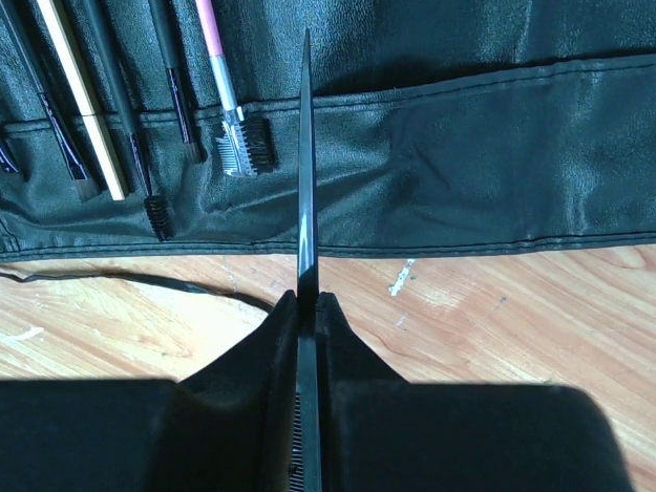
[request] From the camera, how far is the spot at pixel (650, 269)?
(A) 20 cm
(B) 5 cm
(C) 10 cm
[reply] (A)
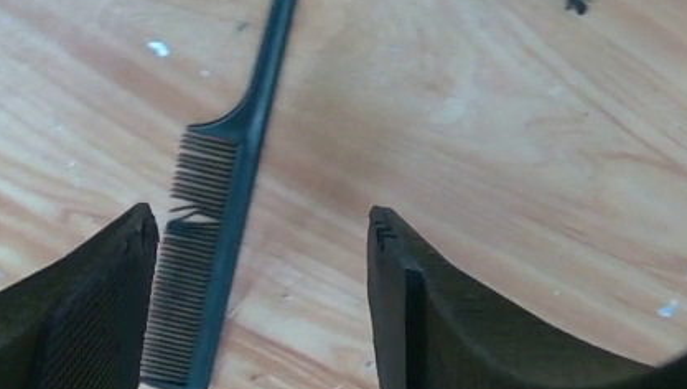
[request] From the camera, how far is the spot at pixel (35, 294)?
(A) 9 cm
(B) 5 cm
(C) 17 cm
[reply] (A)
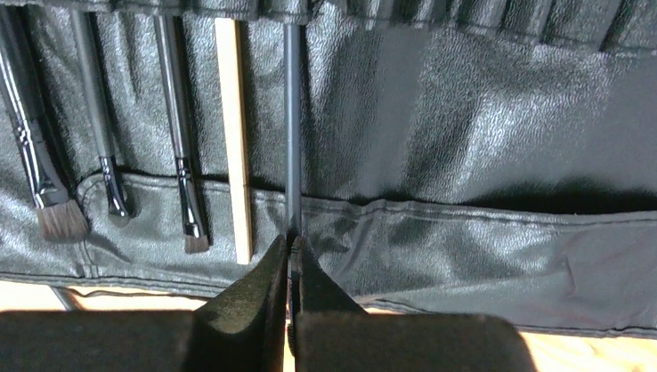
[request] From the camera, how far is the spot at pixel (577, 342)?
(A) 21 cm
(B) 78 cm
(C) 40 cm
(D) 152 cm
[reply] (A)
